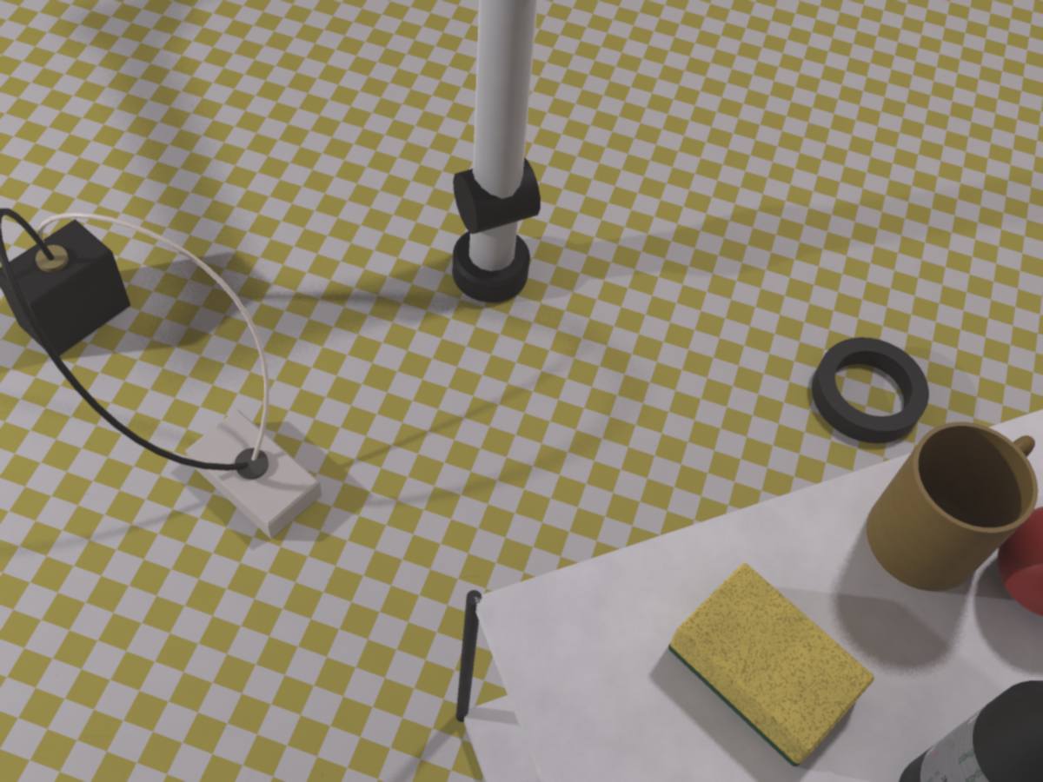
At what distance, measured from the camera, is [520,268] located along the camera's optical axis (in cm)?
117.6

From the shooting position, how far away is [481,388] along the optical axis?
1138mm

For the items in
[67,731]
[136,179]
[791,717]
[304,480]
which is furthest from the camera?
[136,179]

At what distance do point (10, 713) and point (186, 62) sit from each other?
753 millimetres

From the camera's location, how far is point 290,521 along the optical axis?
1.05m

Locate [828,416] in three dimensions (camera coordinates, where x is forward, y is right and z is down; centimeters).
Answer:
(114.0, 29.8, 2.5)

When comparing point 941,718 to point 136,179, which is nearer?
point 941,718

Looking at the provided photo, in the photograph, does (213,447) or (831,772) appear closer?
(831,772)

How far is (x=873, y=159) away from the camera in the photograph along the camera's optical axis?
1344 millimetres

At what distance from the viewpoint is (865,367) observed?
1.19 m

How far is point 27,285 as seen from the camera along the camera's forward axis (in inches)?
41.64

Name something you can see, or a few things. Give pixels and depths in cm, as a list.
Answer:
- sponge (770, 664): 71.1 cm

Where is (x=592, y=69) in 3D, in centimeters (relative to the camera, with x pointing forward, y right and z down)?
(139.0, 8.4, -38.1)

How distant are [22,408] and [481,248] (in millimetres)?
456

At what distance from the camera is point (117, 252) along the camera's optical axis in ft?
3.92

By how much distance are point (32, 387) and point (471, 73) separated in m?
0.61

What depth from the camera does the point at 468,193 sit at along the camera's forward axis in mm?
1080

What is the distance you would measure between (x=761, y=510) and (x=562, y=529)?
29.3 centimetres
